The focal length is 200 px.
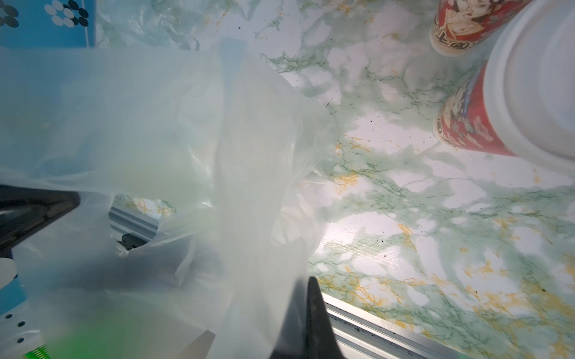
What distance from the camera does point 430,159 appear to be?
25.9 centimetres

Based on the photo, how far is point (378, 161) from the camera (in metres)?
0.277

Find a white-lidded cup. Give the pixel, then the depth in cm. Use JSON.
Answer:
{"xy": [534, 78], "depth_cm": 9.6}

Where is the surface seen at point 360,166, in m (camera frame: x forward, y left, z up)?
(0.285, -0.087, 0.012)

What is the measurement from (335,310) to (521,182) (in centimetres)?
28.8

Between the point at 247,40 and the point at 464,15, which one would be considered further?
the point at 247,40

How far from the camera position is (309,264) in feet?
1.040

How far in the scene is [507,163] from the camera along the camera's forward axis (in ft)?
0.773

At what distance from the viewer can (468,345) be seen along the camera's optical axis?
262mm

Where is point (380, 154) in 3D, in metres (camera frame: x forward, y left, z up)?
(0.276, -0.112, 0.028)

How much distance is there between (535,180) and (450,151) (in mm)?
91

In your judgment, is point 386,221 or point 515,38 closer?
point 515,38

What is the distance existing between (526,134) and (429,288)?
0.242 metres

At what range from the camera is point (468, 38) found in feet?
0.670

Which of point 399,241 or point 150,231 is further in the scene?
point 150,231

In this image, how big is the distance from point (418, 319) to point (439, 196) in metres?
0.164

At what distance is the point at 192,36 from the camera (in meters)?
0.352

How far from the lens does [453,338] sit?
0.877ft
